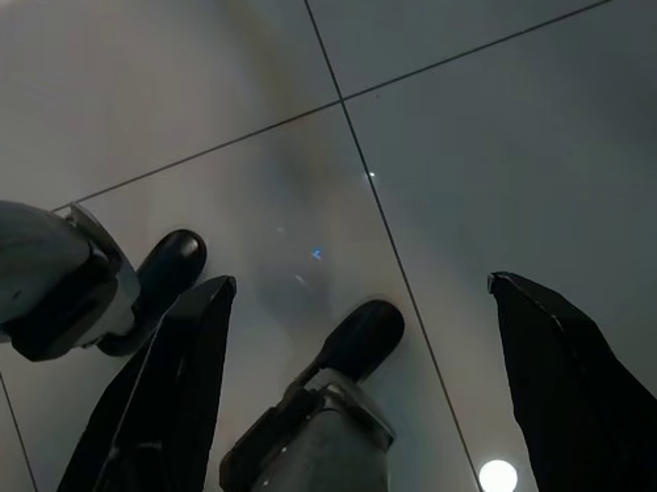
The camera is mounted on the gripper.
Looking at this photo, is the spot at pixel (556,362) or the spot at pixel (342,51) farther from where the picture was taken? spot at pixel (342,51)
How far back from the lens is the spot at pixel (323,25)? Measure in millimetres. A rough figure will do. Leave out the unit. 688
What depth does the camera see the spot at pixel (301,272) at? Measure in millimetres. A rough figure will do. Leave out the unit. 678
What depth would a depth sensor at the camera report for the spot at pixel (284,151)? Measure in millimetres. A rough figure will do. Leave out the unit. 685
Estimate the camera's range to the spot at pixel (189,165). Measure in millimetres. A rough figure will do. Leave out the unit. 697
